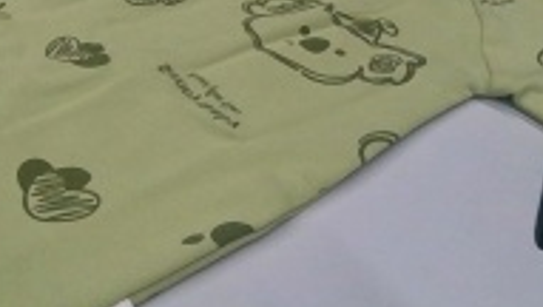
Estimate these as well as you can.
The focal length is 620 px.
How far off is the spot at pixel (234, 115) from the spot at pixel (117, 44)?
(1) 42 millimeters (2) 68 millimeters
(2)
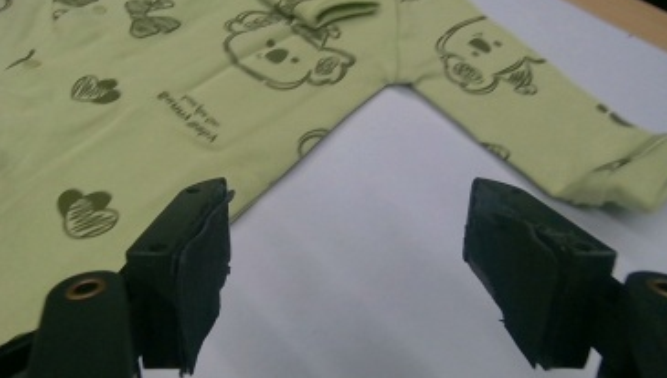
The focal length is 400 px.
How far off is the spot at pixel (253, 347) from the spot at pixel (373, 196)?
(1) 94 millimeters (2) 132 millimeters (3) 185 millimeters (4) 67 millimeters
(1)
